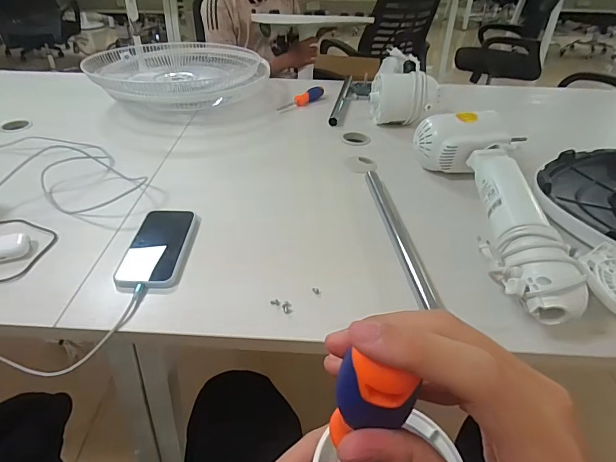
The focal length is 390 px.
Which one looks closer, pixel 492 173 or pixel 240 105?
pixel 492 173

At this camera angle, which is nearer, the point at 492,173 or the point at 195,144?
the point at 492,173

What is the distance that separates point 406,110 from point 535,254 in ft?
1.748

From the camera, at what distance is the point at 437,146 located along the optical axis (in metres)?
0.732

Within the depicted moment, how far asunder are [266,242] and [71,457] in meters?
0.810

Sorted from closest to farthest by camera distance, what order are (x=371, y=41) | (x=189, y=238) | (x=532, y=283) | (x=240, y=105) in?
(x=532, y=283) < (x=189, y=238) < (x=240, y=105) < (x=371, y=41)

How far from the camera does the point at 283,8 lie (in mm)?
1617

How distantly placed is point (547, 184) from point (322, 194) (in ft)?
1.704

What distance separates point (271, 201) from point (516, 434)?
0.985 metres

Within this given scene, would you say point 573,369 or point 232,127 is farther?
point 573,369

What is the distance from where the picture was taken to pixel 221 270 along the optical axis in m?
1.109

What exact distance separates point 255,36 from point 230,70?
49.9cm

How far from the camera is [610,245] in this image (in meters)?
0.556

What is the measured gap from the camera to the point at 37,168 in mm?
669

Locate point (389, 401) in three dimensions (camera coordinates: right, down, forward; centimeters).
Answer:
(2.9, 6.2, 14.4)

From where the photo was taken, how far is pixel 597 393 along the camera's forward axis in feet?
4.225

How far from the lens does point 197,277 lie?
109.3 centimetres

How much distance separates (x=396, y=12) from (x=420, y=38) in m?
0.277

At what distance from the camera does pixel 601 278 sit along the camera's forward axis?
0.516 m

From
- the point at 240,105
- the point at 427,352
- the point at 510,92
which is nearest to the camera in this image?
the point at 427,352

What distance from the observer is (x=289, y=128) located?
101.5 cm

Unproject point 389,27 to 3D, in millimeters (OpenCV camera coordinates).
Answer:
(451, -1138, 2184)

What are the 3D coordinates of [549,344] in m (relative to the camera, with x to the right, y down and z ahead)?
(0.284, 0.133, 0.476)
